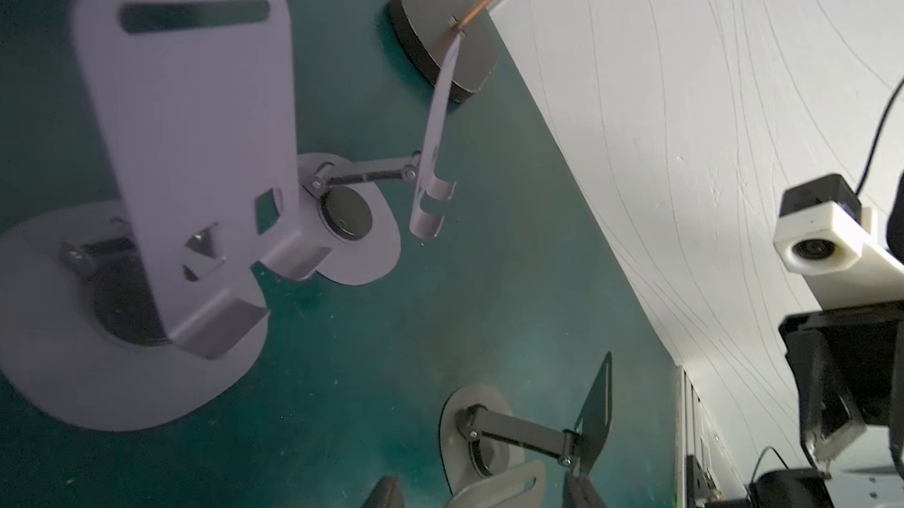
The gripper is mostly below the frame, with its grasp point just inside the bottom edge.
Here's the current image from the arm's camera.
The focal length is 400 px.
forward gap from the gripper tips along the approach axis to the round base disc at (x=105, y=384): 4.3 cm
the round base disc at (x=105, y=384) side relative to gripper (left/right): Left
